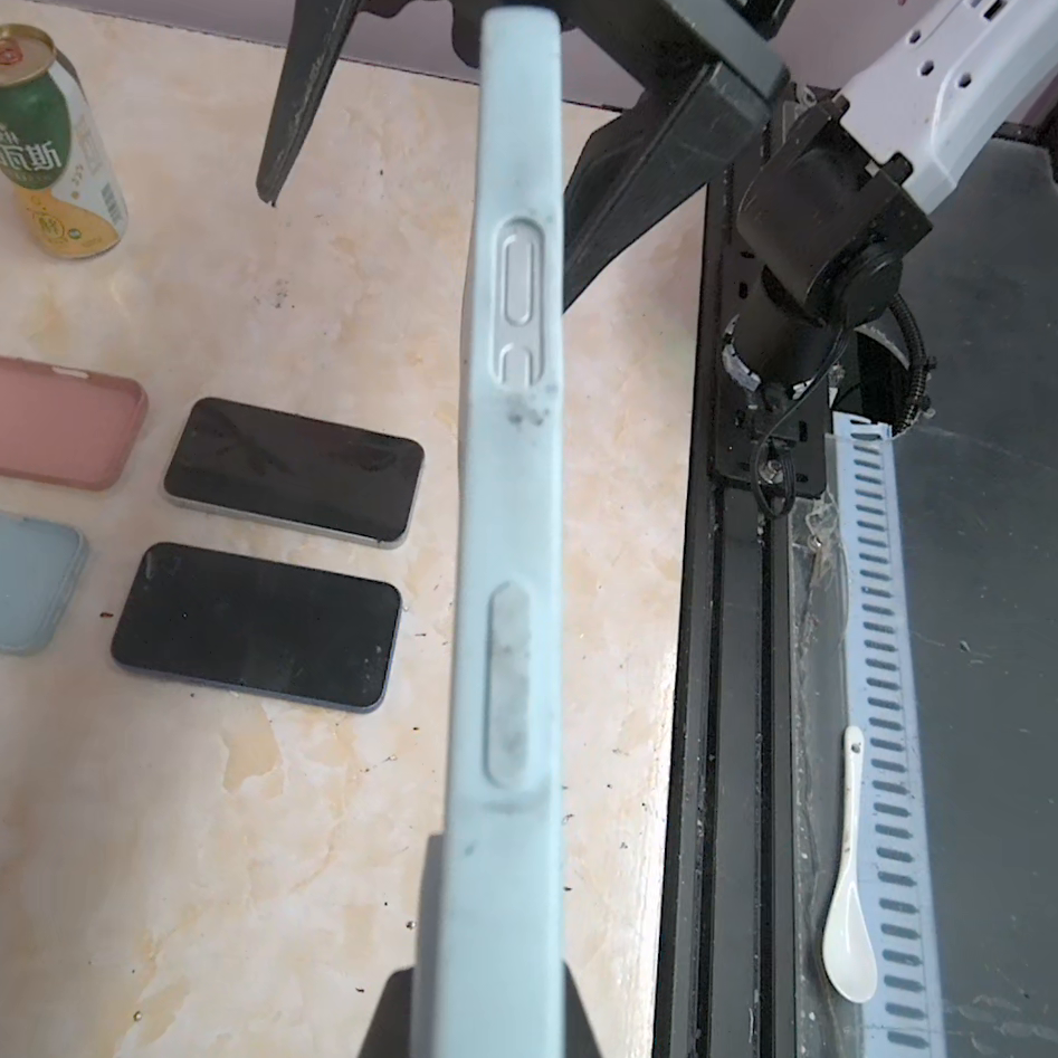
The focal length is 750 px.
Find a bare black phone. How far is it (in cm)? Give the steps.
Location: (236, 622)
Edges: (125, 601), (392, 651)
Size in the image = √((392 - 125)² + (651 - 601)²) = 272 px
Actual size ≈ 14.7 cm
Distance = focal length · actual size / size in the image = 750 · 14.7 / 272 = 40.5 cm
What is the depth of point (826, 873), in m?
0.37
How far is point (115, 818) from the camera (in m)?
0.37
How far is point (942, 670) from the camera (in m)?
0.43
